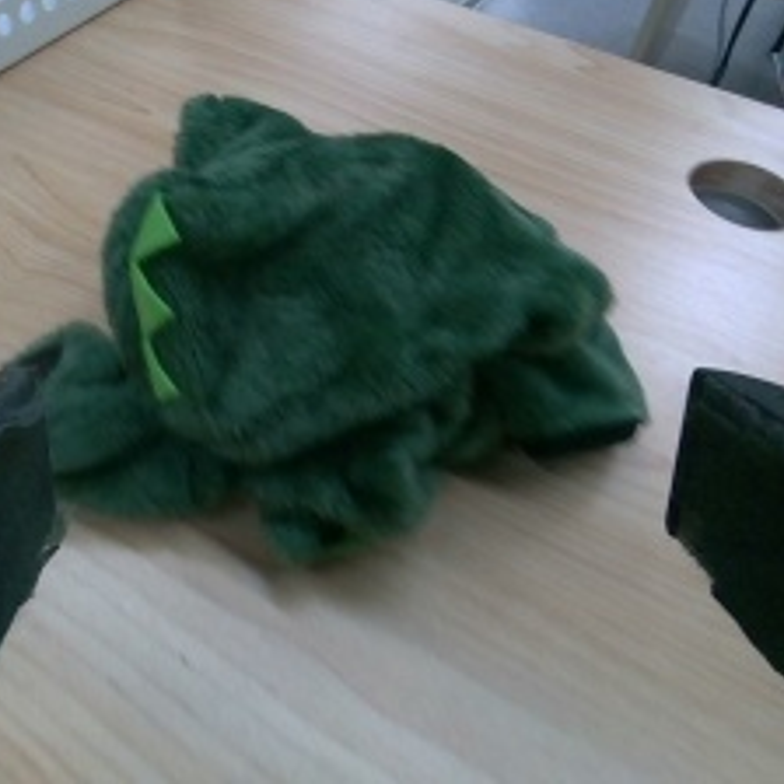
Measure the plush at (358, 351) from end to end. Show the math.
Real span ≈ 15.6 cm
Endpoints: (105, 286), (637, 423)
Apparent span = √((637 - 105)² + (423 - 286)²) = 549 px
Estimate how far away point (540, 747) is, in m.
0.18
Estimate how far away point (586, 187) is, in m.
0.32
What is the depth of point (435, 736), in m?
0.18
